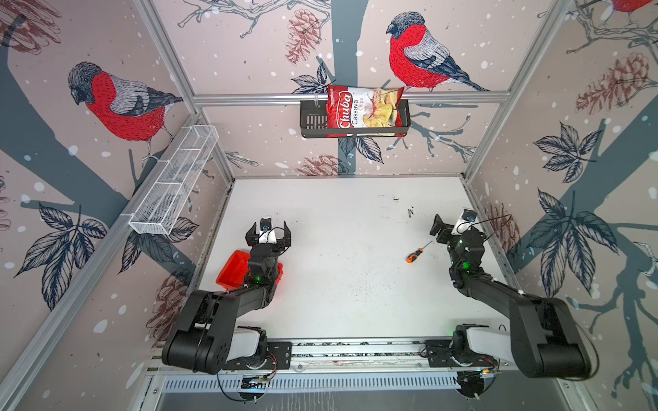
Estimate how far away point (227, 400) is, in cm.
68.1
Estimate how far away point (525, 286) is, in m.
0.908
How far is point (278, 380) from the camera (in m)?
0.714
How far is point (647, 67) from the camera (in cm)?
53.1
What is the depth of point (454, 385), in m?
0.706
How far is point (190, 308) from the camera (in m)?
0.460
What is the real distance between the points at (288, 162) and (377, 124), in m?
0.514
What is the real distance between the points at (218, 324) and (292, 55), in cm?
83.5
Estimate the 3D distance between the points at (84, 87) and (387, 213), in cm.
101.2
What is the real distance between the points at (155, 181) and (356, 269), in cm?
70.9
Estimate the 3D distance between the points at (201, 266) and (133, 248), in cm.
32.3
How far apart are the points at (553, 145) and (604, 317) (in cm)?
48.7
